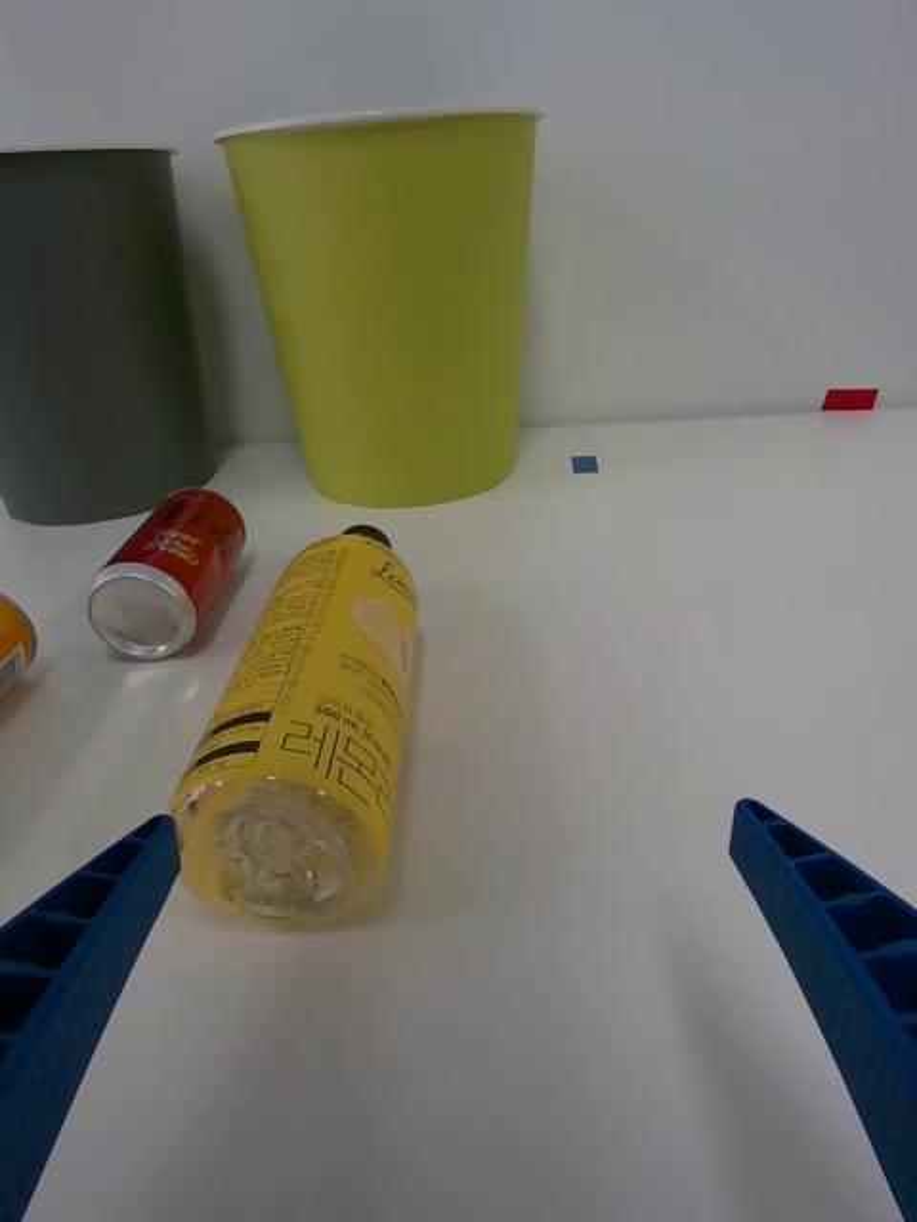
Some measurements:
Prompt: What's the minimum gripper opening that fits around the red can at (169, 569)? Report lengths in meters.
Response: I'd estimate 0.05 m.

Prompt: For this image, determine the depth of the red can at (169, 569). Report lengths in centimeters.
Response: Its depth is about 36 cm.

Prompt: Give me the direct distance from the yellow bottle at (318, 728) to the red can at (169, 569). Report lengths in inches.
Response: The distance is about 7 in.

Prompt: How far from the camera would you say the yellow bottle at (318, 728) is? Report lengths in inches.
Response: Close to 8 in.

